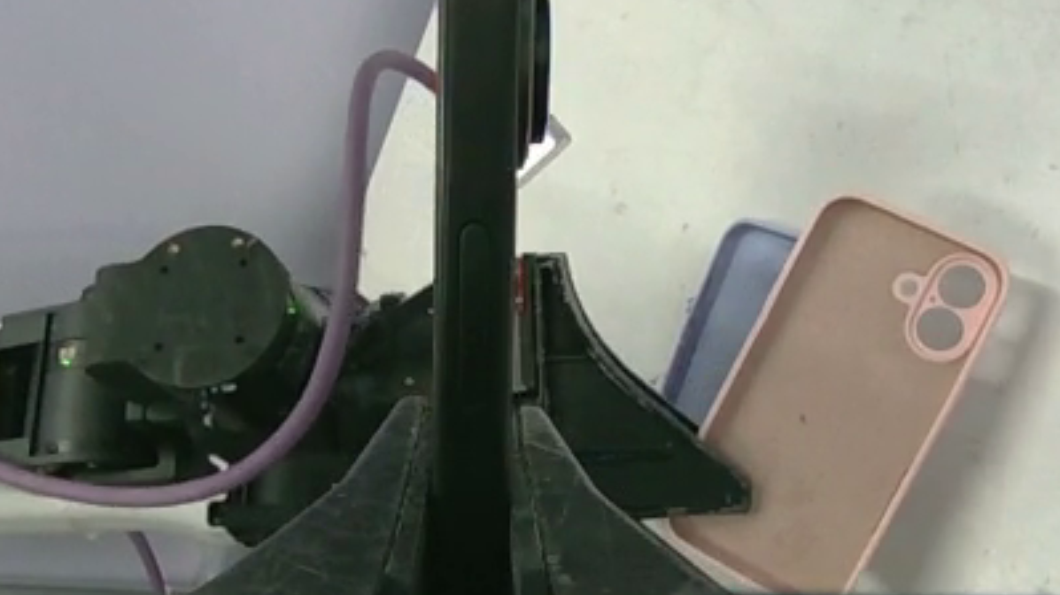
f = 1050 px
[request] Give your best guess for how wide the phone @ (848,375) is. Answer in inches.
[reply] ~3.0in
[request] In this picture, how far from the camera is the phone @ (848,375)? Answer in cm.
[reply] ~39.9cm
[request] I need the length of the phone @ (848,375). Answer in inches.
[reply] ~5.9in
